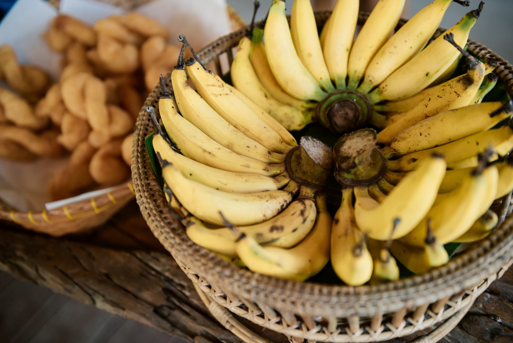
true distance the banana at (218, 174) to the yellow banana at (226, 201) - 4.2 centimeters
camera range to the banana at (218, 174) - 44.8 centimeters
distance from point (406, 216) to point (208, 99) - 25.3 centimeters
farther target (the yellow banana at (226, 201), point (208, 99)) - Point (208, 99)
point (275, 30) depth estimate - 52.5 centimeters
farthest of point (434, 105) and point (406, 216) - Point (434, 105)
